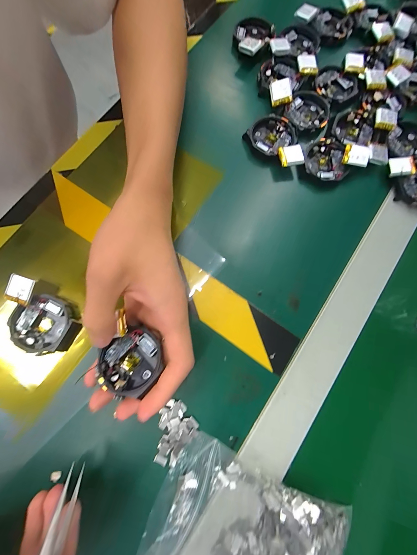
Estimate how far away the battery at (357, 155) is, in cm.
22.2
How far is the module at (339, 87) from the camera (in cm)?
24.9
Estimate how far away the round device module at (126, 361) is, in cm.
16.6
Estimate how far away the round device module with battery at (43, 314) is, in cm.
18.8
